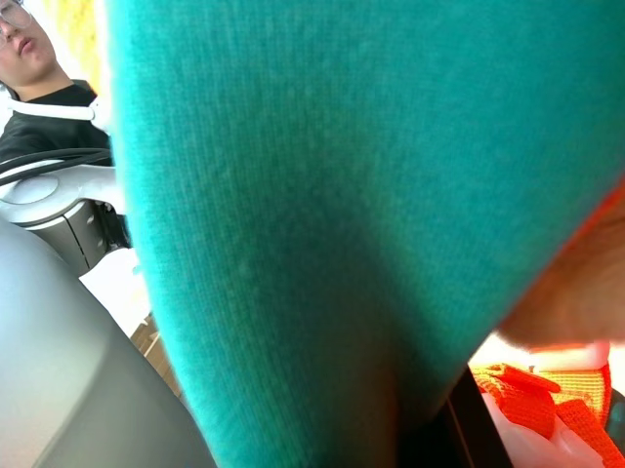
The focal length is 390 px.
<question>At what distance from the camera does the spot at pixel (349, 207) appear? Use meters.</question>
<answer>approximately 0.047 m</answer>
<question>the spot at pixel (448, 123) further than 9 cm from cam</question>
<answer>no</answer>
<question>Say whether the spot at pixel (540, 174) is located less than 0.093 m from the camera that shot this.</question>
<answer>yes</answer>
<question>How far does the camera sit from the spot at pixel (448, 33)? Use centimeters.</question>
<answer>approximately 4.2 cm</answer>
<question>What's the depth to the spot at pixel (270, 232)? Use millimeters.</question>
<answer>approximately 46 mm</answer>
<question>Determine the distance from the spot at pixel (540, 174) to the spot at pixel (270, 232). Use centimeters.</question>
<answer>approximately 3.4 cm</answer>
